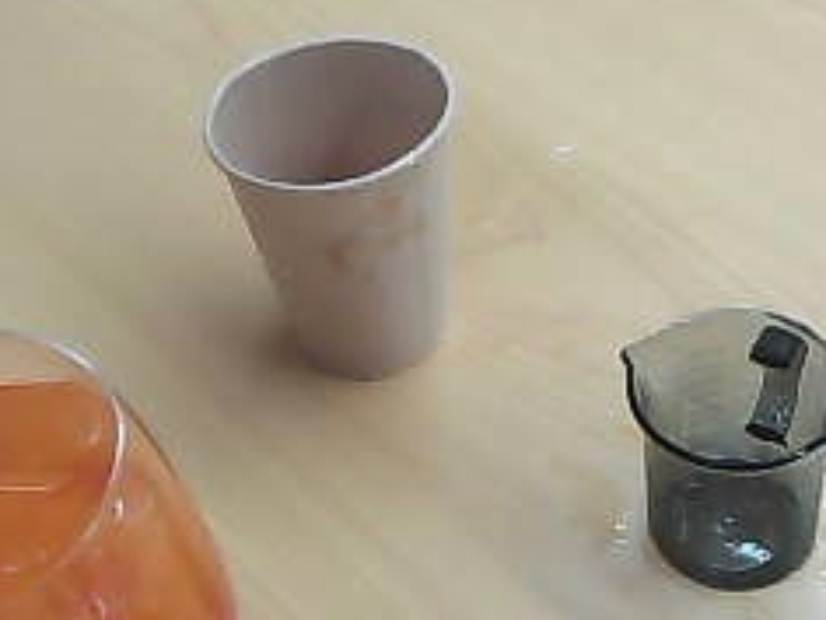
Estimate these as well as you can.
To decrease the gap between the goblet near <1, 618> and the paper cup near <341, 204> by moving only the goblet near <1, 618>, do I sweep it right or left in the image? Return JSON.
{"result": "right"}

If the robot grabbed at the view's centre and missed the goblet near <1, 618>, which way should the next attempt move, right or left? Return JSON.
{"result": "left"}

If the camera's view of one object were obstructed by the other after lining them up, which would be getting obstructed, the goblet near <1, 618> or the paper cup near <341, 204>? Return JSON.
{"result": "the paper cup"}

Under the rule 'ignore the paper cup near <341, 204> unless it is the nearer of it and the goblet near <1, 618> to the lens', is the paper cup near <341, 204> ignored? Return JSON.
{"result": "yes"}

